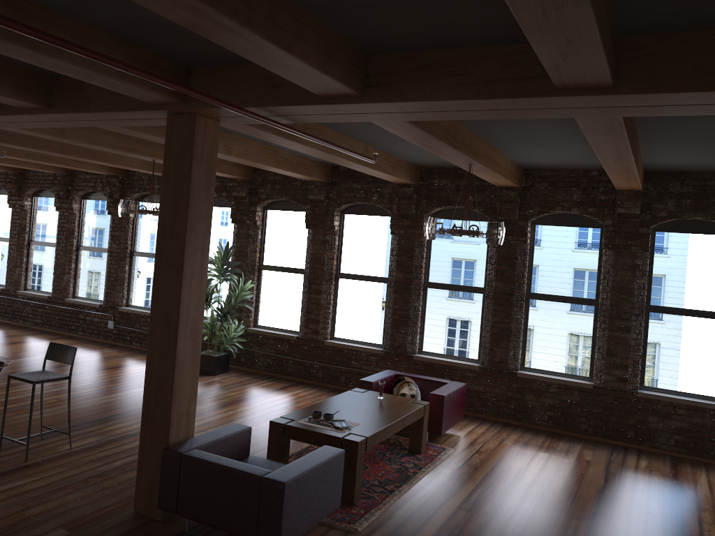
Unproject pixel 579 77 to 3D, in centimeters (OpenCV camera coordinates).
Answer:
(112, -82, 313)

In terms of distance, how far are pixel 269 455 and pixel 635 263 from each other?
4.99 m

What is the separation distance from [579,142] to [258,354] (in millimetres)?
6176

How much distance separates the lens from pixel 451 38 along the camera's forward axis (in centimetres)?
348

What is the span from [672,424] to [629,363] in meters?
0.83

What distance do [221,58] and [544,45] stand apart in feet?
7.79

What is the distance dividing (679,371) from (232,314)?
20.4 feet

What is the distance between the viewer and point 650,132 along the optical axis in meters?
5.47

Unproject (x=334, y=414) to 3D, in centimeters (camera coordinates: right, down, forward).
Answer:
(-22, 168, 592)

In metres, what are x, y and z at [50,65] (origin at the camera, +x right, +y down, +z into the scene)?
(-1.87, -1.06, 3.77)

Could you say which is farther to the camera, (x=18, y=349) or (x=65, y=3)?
(x=18, y=349)

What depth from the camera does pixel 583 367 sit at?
316 inches

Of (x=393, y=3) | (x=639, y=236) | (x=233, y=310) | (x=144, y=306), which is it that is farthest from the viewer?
(x=144, y=306)

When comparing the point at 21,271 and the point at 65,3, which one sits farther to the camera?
the point at 21,271

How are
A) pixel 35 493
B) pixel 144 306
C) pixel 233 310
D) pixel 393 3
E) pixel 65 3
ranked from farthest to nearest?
1. pixel 144 306
2. pixel 233 310
3. pixel 35 493
4. pixel 65 3
5. pixel 393 3

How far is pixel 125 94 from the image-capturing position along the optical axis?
4404 mm

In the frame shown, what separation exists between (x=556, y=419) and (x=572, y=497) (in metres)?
2.27

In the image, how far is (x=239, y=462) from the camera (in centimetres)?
435

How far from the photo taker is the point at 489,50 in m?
3.55

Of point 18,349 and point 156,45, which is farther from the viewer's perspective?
point 18,349

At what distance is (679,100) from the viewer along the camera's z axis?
325cm

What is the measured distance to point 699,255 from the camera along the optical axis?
7513 millimetres

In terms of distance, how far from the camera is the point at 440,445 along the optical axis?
22.8 ft
